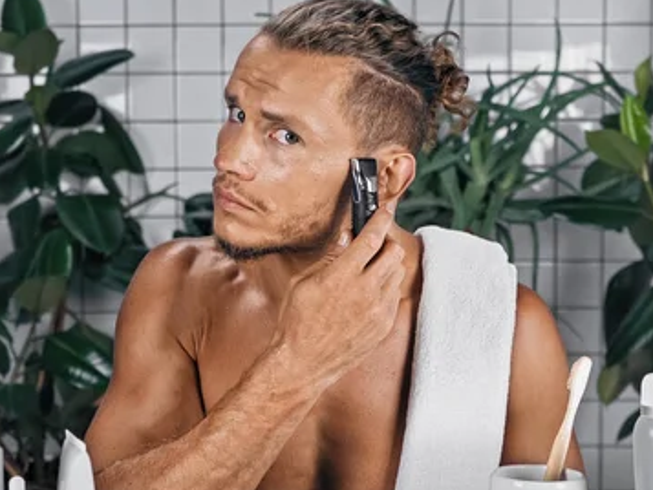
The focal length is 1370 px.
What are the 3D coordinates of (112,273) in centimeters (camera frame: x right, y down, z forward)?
(-38, 5, 247)

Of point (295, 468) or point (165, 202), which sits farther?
point (165, 202)

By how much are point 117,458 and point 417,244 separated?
0.41 meters

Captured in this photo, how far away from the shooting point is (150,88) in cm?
270

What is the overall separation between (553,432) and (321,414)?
255mm

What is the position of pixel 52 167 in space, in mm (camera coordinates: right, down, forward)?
(-493, -140, 2477)

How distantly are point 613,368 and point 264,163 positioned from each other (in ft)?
3.98

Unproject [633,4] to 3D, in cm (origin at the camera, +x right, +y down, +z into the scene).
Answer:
(60, -47, 267)

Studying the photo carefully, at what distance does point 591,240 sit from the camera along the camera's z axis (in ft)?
8.97

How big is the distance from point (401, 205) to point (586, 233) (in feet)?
1.87

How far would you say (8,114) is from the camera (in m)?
2.57

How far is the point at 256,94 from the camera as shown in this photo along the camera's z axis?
1.41 meters

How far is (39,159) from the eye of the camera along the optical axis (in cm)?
248

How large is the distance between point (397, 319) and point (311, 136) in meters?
0.24

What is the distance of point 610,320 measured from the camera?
2443 mm

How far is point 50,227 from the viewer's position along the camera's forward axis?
2.61 m

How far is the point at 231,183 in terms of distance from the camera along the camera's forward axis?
1396 mm

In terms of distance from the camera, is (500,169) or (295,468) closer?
(295,468)

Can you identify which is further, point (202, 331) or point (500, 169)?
point (500, 169)

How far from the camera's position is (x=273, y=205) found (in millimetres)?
1402

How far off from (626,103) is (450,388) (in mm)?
1113
